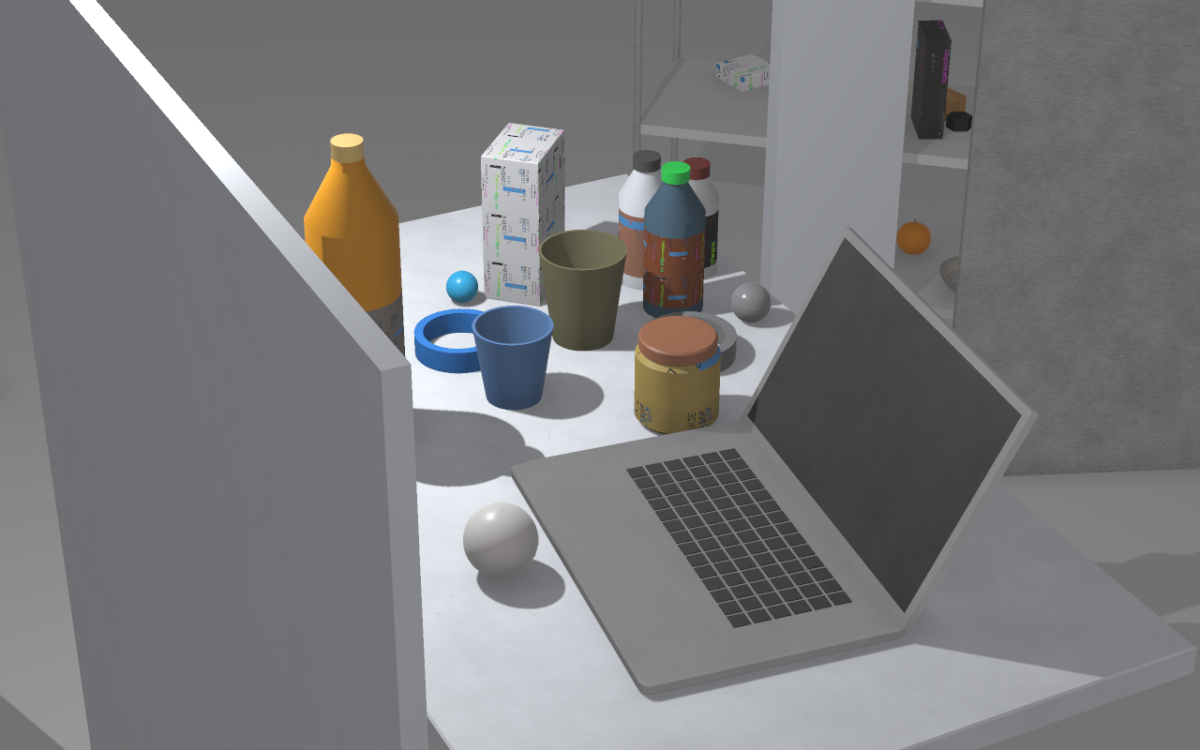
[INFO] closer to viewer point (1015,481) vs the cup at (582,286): the cup at (582,286)
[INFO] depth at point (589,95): 4.68 m
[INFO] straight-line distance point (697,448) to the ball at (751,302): 0.27 m
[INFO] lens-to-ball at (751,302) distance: 2.38 m
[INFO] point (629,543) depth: 2.03 m
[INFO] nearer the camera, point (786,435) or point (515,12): point (786,435)
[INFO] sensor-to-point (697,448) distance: 2.17 m
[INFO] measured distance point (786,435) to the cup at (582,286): 0.29 m
